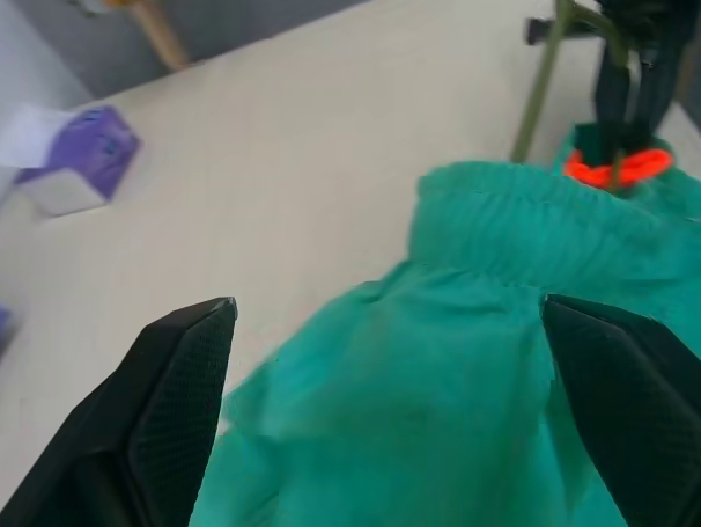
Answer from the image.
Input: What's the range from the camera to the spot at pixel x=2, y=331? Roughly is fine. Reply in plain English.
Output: The camera sees the spot at pixel x=2, y=331 at a depth of 46 centimetres.
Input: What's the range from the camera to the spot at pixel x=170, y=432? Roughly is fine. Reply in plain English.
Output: The camera sees the spot at pixel x=170, y=432 at a depth of 7 centimetres.
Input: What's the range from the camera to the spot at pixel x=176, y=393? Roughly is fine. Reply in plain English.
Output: The camera sees the spot at pixel x=176, y=393 at a depth of 7 centimetres.
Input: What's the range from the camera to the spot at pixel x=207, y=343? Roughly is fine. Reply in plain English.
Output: The camera sees the spot at pixel x=207, y=343 at a depth of 9 centimetres.
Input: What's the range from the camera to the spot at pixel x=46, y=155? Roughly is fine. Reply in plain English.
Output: The camera sees the spot at pixel x=46, y=155 at a depth of 54 centimetres.
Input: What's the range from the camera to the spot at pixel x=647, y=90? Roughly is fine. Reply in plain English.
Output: The camera sees the spot at pixel x=647, y=90 at a depth of 22 centimetres.
